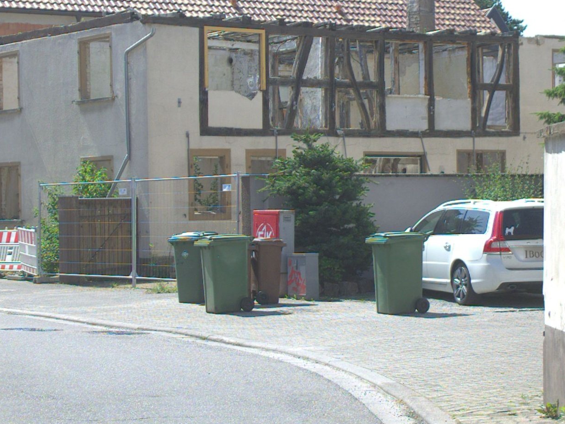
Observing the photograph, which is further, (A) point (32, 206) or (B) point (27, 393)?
(A) point (32, 206)

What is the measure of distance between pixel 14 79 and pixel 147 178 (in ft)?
31.5

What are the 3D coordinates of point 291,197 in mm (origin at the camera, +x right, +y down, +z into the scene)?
(146, -230, 26089)

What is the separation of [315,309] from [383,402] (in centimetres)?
950

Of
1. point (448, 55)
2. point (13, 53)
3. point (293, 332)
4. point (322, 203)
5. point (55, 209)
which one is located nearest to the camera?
point (293, 332)

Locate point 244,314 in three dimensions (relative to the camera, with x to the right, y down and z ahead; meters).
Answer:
(-0.53, 1.39, 21.56)

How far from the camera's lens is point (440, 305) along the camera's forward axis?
825 inches

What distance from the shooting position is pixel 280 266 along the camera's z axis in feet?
76.5

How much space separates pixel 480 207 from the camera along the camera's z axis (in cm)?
2308

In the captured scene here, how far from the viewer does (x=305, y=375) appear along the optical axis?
46.4 ft

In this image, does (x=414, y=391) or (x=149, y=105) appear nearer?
(x=414, y=391)

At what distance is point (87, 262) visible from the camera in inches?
1219

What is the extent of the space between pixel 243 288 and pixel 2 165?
16902 millimetres

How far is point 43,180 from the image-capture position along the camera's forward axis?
35859 mm

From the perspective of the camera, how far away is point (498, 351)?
15.9 metres

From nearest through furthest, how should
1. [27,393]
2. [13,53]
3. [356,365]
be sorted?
[27,393], [356,365], [13,53]

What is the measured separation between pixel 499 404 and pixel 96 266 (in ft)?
66.0

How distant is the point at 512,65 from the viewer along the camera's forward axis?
4337 cm

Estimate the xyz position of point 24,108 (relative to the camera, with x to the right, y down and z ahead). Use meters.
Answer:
(-5.99, -2.38, 36.47)

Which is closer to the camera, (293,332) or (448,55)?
(293,332)

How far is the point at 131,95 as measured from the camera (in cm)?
3266

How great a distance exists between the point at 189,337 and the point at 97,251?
1282 centimetres

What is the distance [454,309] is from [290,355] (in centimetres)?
558
